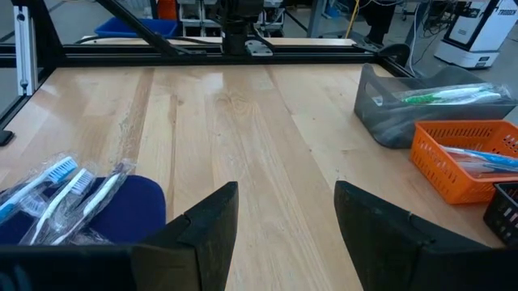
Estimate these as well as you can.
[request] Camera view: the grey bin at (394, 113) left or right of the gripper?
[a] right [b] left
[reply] a
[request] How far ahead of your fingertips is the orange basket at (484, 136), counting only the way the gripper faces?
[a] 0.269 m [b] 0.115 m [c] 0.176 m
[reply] a
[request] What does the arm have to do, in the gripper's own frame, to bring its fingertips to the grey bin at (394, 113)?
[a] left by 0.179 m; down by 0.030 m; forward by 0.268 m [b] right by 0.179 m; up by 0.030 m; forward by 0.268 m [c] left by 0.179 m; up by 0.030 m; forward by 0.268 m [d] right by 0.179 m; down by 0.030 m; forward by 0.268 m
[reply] d
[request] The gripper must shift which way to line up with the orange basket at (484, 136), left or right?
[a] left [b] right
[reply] b
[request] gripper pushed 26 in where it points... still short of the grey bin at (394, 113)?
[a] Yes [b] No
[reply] b
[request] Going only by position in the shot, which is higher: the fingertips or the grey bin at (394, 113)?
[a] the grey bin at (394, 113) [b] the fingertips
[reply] a
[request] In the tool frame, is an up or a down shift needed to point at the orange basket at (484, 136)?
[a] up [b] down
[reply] b
